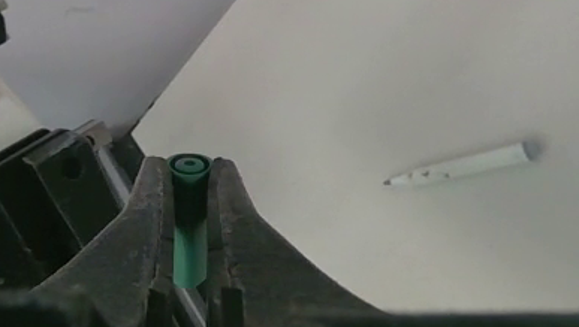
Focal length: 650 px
Prompt: Please report the distance between the lens and pixel (258, 6).
Response: approx. 27.7 in

Prompt: In this picture, how far from the camera is pixel (208, 66)?
Response: approx. 28.2 in

Prompt: whether pixel (132, 302) is farther from the viewer than pixel (0, 154)
Return a boolean.
Response: false

